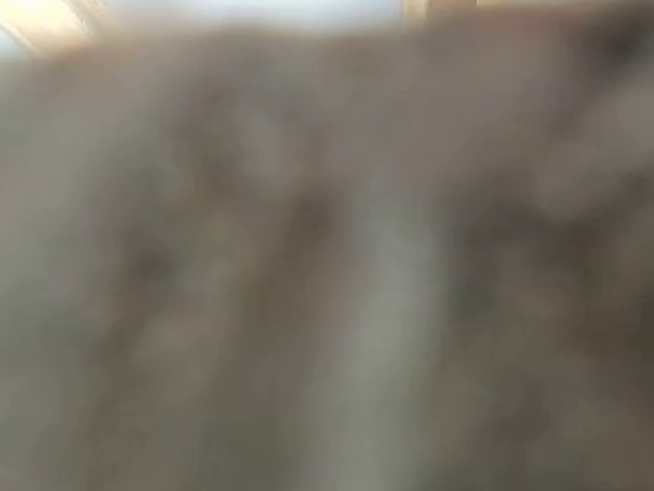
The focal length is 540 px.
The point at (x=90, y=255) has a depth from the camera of 6.6 centimetres.
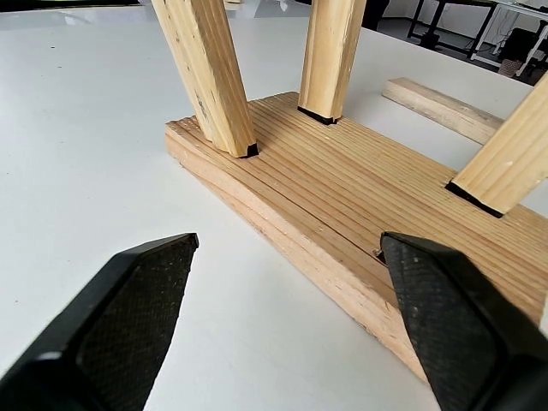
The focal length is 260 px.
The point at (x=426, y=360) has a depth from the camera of 6.9 centimetres.
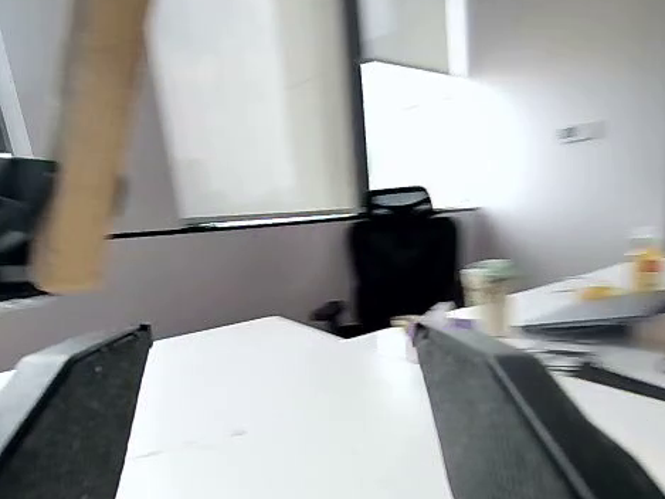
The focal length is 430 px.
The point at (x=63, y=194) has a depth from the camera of 20.7 centimetres.
